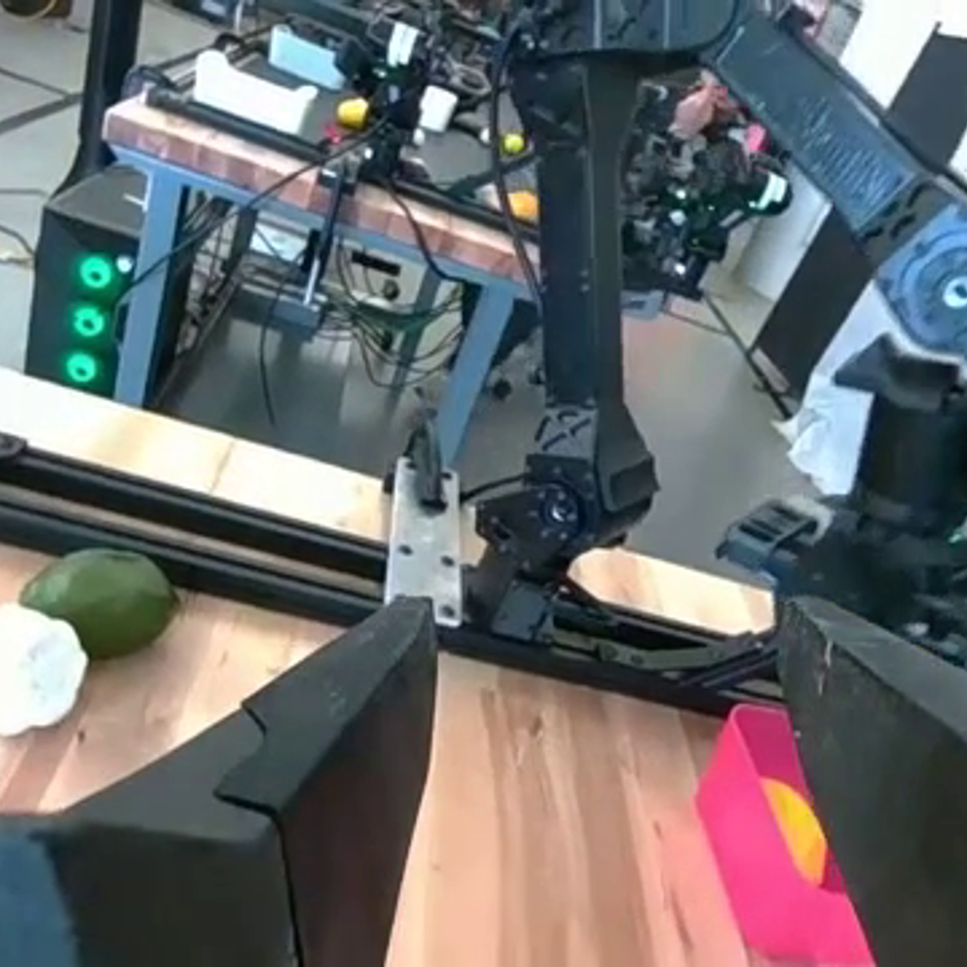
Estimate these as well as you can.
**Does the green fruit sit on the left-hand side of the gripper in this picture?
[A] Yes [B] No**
A

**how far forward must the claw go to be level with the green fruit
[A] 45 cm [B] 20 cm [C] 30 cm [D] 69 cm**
C

